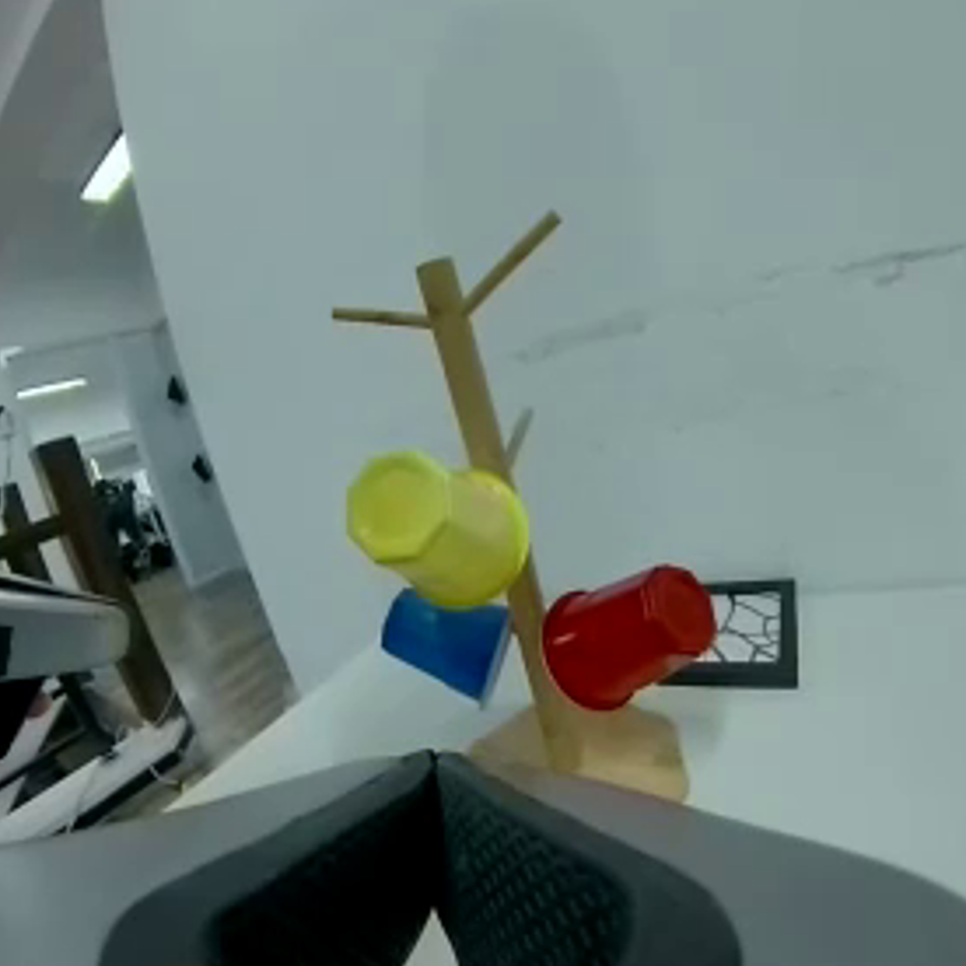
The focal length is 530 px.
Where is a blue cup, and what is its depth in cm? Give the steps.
Location: (456, 649)
Opposite edges: (386, 619), (502, 658)
Apparent size = sqrt((502 - 386)**2 + (658 - 619)**2) = 122 px
Real size ~ 7.9 cm
Distance = focal length * real size / apparent size = 530 * 7.9 / 122 = 34.3 cm
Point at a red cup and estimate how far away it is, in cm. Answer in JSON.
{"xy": [610, 642], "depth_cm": 26.1}
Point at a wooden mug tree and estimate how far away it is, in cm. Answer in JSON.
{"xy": [628, 747], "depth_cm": 33.8}
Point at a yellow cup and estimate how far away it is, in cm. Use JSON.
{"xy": [449, 530], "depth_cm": 21.1}
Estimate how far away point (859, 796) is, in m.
0.238
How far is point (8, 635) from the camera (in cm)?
15.2
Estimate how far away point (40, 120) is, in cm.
112.7
